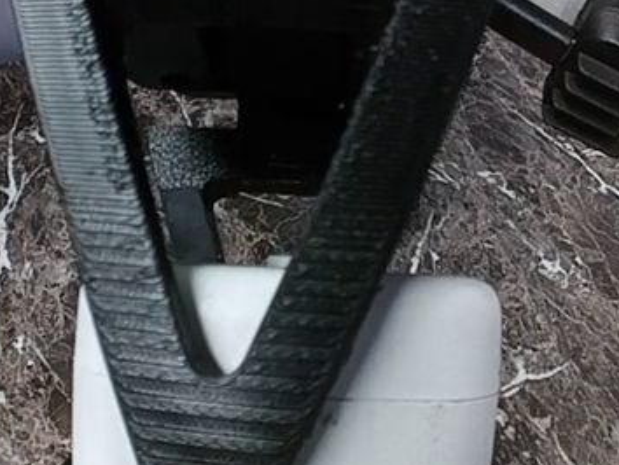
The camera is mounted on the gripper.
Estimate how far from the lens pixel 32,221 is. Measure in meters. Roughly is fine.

Approximately 0.44m

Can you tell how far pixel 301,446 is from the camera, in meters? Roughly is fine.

Approximately 0.07m

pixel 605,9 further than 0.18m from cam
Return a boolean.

False

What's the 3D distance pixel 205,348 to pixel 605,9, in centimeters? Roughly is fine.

Approximately 9cm

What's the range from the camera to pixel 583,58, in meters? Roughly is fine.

Approximately 0.10m

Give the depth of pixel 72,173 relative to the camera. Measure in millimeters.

Approximately 65mm

